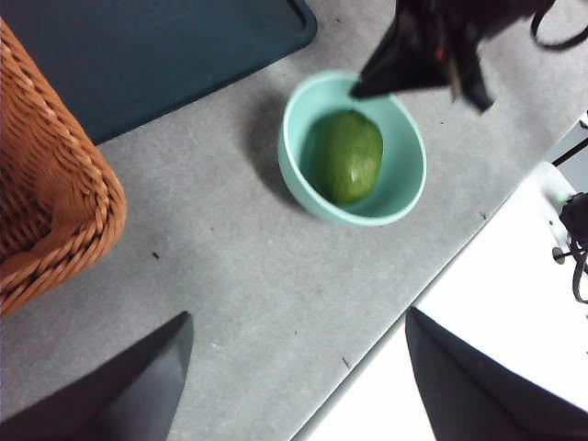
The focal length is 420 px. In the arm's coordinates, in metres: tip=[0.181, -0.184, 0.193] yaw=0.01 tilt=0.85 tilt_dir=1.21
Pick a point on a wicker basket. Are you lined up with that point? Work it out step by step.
Wicker basket: at (62, 197)
Where the gripper would land if it went straight down: (202, 368)
Gap right in the image ≈ -0.094 m
Gap up in the image ≈ 0.088 m
Image right, in the arm's axes = (cos(yaw), sin(yaw)) = (cos(0.01), sin(0.01)) = (1.000, 0.010)
Image up, in the arm's axes = (-sin(yaw), cos(yaw)) = (-0.010, 1.000)
Move = gap right * image right + gap up * image up = -0.094 * (1.000, 0.010) + 0.088 * (-0.010, 1.000) = (-0.095, 0.087) m
New position = tip + move = (0.181, -0.184) + (-0.095, 0.087) = (0.086, -0.097) m
Length of the move = sqrt((-0.095)^2 + 0.087^2) = 0.129 m
Lined up (within 0.02 m)? 0.129 >= 0.02, so no
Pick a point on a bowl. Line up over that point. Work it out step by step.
Bowl: at (323, 96)
Where the gripper would land if it went straight down: (202, 368)
Gap right in the image ≈ 0.067 m
Gap up in the image ≈ 0.197 m
Image right, in the arm's axes = (cos(yaw), sin(yaw)) = (cos(0.01), sin(0.01)) = (1.000, 0.010)
Image up, in the arm's axes = (-sin(yaw), cos(yaw)) = (-0.010, 1.000)
Move = gap right * image right + gap up * image up = 0.067 * (1.000, 0.010) + 0.197 * (-0.010, 1.000) = (0.065, 0.198) m
New position = tip + move = (0.181, -0.184) + (0.065, 0.198) = (0.246, 0.014) m
Length of the move = sqrt(0.065^2 + 0.198^2) = 0.208 m
Lined up to begin with (within 0.02 m)? 0.208 >= 0.02, so no
